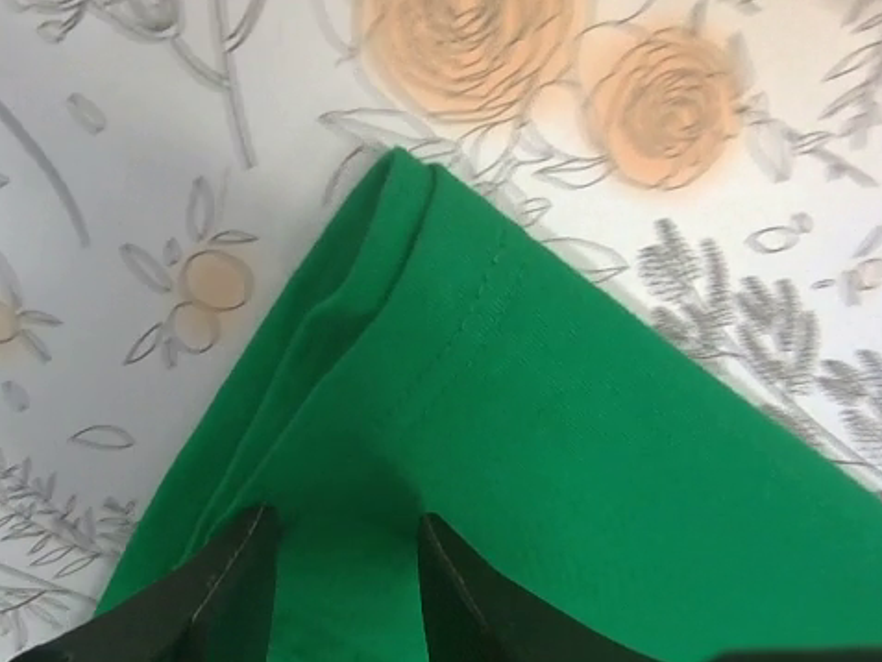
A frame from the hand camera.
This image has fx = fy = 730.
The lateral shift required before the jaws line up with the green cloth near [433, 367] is 18 millimeters right.
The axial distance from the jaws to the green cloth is 21 millimeters.
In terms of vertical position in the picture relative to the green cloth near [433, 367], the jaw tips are further down.
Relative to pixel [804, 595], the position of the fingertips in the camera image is higher.
